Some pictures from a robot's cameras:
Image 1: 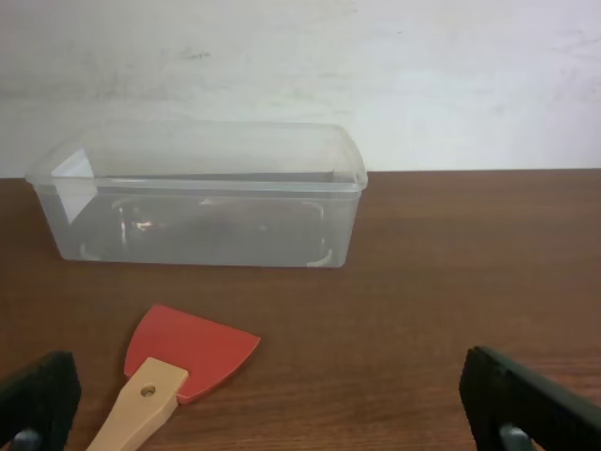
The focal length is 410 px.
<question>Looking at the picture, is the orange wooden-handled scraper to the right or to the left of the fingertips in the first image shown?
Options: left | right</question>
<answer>left</answer>
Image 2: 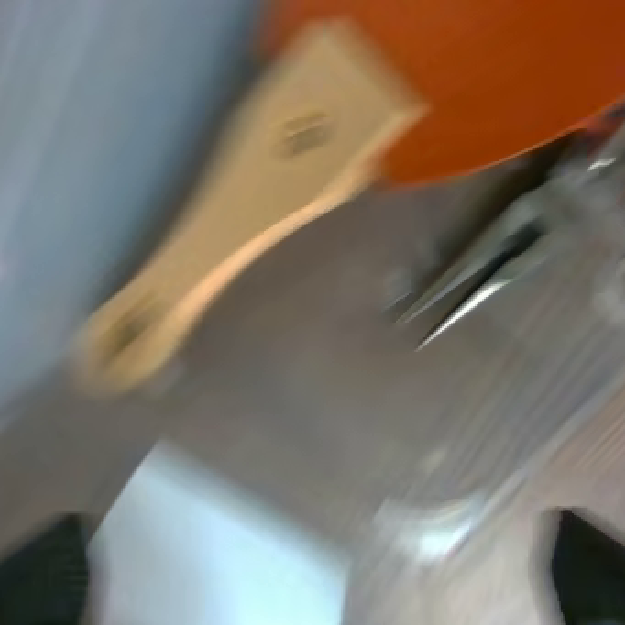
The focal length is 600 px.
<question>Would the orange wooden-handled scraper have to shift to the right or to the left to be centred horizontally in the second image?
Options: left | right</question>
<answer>left</answer>
